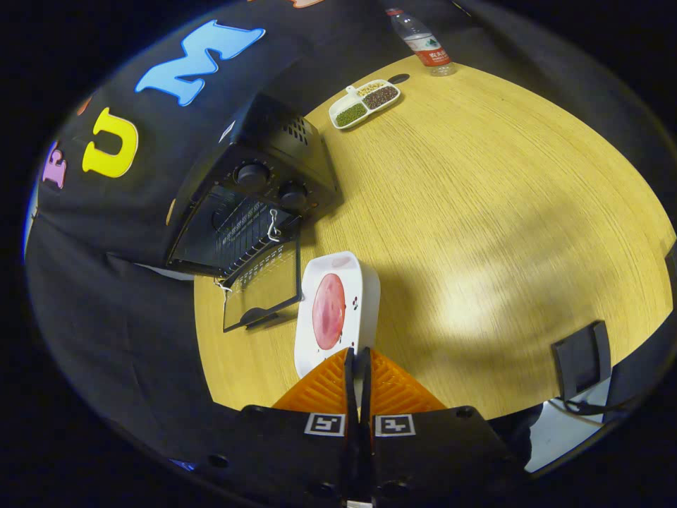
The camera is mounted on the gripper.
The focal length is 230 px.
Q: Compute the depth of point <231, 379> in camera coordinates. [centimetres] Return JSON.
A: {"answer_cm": 46.9}
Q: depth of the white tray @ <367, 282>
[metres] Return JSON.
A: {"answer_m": 0.158}
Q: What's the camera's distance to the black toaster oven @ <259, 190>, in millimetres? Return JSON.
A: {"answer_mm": 268}
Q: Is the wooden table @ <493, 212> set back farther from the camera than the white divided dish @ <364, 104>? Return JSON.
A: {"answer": false}
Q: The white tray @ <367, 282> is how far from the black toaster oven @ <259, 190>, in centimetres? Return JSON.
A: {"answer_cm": 20.1}
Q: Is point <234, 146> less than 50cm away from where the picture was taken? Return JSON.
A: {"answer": true}
